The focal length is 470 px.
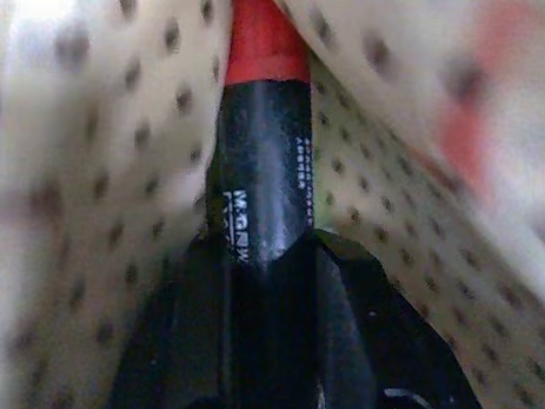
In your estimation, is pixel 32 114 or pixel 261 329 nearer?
pixel 32 114

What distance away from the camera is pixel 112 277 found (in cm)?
7.4

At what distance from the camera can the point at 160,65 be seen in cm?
7.6

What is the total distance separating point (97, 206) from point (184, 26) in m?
0.035

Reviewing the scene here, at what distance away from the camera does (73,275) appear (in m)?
0.064

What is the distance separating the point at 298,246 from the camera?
0.296ft

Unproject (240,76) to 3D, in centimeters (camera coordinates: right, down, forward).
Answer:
(-0.6, -2.4, 8.7)

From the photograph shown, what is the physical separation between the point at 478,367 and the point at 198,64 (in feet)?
0.292

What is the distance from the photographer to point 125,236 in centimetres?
7.7

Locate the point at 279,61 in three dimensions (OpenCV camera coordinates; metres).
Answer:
(0.001, -0.027, 0.087)

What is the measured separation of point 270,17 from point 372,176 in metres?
0.049

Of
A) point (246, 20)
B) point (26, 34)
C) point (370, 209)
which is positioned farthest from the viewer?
point (370, 209)

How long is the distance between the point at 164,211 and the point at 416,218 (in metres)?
0.058

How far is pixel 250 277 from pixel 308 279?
0.45 inches

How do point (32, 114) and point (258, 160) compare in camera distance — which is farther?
point (258, 160)

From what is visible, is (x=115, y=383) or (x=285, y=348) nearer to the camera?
(x=115, y=383)

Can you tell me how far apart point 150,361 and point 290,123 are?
5.1 cm

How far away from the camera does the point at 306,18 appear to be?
8.0cm

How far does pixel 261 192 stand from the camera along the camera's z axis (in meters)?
0.089

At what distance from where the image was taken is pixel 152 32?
0.070 metres

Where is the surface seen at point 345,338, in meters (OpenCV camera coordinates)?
(0.011, 0.020, 0.071)

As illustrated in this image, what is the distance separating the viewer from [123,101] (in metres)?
0.067

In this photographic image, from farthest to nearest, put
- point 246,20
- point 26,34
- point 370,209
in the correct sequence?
1. point 370,209
2. point 246,20
3. point 26,34
